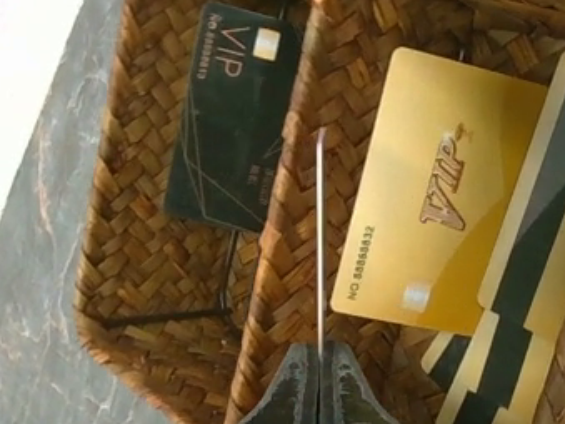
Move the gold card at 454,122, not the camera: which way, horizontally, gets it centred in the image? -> left
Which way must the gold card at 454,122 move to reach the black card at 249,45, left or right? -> left
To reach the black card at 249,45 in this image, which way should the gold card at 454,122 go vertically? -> up
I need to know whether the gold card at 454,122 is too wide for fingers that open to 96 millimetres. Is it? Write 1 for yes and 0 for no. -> 0
